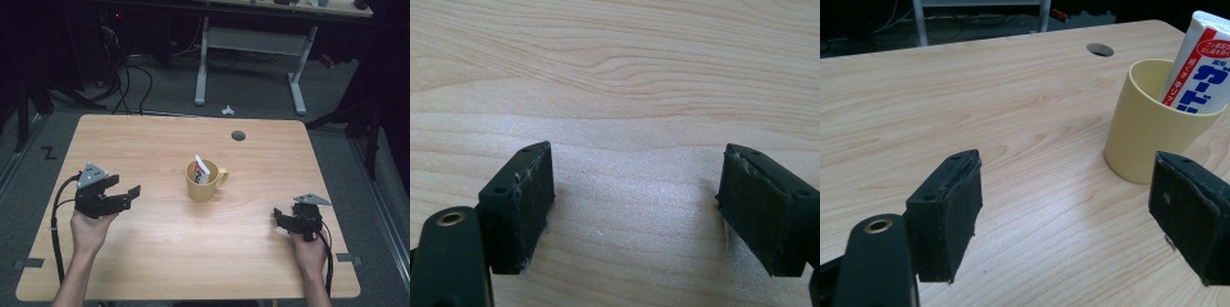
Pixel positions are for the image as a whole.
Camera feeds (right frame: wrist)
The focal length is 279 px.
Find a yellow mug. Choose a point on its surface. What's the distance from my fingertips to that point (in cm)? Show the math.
Where the fingertips would meet: pixel (1062, 172), depth ≈ 11.4 cm
Yellow mug: pixel (1144, 128), depth ≈ 23.8 cm
Forward = object depth - fingertip depth = 23.8 - 11.4 = 12.4 cm
Right of the fingertips ≈ 8.1 cm
Down from the fingertips ≈ -2.9 cm
Straight-line distance = √(forward² + right² + down²) = √(12.4² + 8.1² + (-2.9)²) = 15.1 cm
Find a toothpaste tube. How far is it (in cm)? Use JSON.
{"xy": [1227, 63], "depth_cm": 19.7}
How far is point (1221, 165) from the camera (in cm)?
32.8
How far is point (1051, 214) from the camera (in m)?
0.253
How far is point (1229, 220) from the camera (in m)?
0.067
